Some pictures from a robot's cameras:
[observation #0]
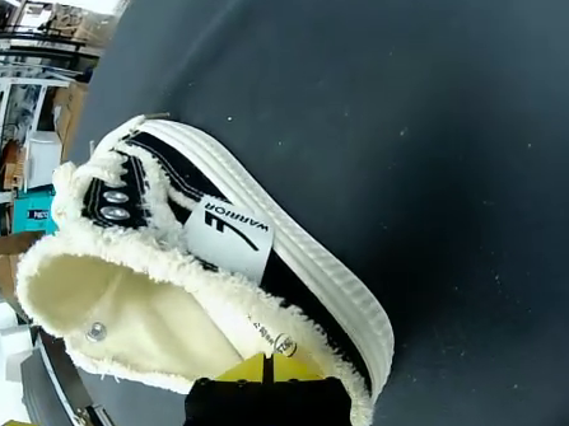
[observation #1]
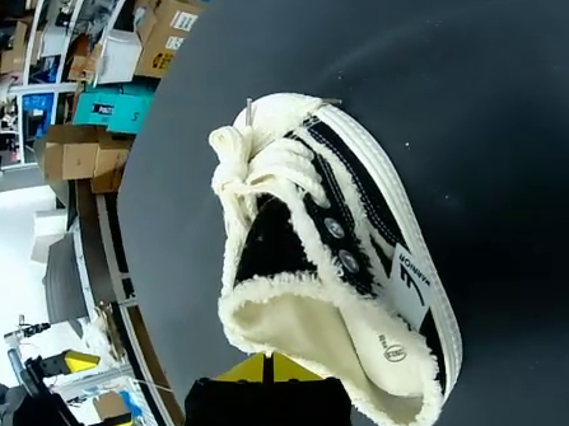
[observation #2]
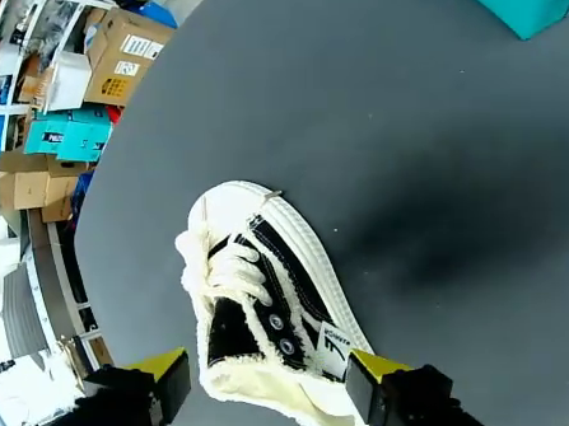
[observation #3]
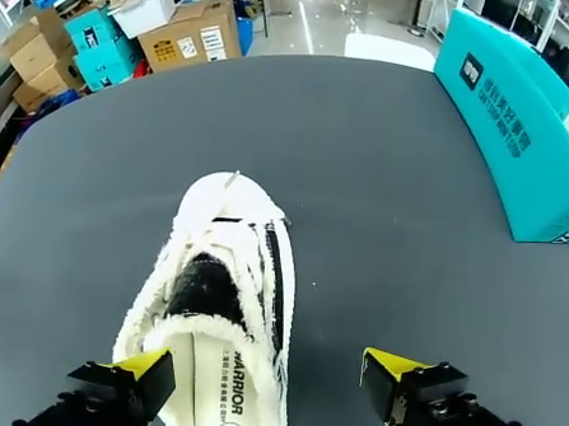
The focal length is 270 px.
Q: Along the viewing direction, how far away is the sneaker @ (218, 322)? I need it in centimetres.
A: 10 cm
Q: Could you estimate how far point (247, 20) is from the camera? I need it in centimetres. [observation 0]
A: 16 cm
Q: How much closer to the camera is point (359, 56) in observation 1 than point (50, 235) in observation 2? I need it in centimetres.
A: 120 cm
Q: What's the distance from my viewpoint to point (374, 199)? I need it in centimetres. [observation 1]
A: 14 cm
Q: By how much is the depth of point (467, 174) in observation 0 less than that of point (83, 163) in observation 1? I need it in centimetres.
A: 133 cm
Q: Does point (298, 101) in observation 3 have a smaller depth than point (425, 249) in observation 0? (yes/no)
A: no
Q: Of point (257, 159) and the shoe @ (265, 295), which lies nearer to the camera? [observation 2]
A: the shoe @ (265, 295)
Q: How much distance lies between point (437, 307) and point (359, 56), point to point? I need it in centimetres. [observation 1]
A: 19 cm
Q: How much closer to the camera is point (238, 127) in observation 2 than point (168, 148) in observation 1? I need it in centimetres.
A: 13 cm
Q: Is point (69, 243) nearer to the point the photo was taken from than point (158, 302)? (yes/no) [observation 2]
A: no
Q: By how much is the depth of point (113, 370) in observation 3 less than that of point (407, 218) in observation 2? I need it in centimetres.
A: 13 cm
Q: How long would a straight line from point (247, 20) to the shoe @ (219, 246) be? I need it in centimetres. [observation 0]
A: 17 cm
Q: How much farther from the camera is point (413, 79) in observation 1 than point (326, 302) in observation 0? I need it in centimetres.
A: 6 cm
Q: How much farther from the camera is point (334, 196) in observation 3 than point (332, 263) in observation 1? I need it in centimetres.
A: 17 cm
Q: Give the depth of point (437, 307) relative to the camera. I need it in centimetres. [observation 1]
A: 13 cm
